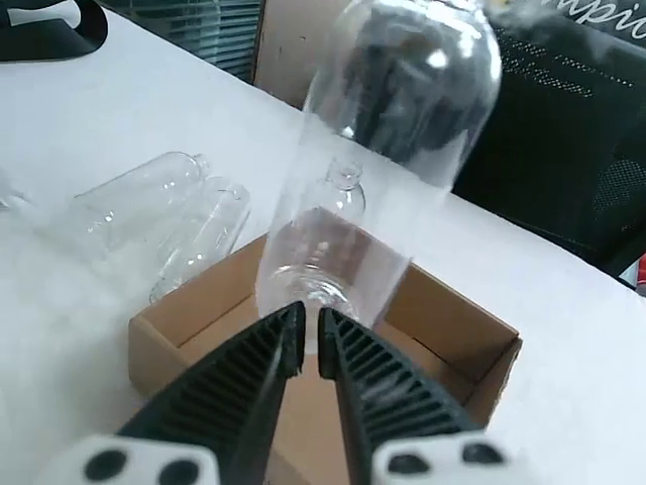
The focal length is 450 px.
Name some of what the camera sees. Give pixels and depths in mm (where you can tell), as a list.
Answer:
- bottle [389,141]
- box [444,323]: 293 mm

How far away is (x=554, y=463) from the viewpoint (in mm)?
275

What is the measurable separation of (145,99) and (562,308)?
1.445 ft

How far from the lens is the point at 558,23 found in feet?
1.429

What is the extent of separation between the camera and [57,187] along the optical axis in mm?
334

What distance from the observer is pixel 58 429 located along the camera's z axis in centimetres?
21.4

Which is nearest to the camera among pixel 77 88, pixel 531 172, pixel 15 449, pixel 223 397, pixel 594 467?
pixel 223 397

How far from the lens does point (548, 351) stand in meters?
0.346

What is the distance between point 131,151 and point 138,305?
17.2 centimetres

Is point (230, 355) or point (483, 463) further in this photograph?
point (230, 355)

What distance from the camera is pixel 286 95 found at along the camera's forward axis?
1.311m

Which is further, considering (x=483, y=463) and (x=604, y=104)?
(x=604, y=104)

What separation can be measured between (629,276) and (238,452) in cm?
69.7

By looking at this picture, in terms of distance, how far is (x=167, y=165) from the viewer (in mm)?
391

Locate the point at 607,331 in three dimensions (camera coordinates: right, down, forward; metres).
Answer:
(0.230, 0.074, 0.381)

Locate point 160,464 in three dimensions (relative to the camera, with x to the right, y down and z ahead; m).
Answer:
(-0.026, 0.034, 0.070)

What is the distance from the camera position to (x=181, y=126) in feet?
1.456

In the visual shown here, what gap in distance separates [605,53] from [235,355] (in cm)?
46.7
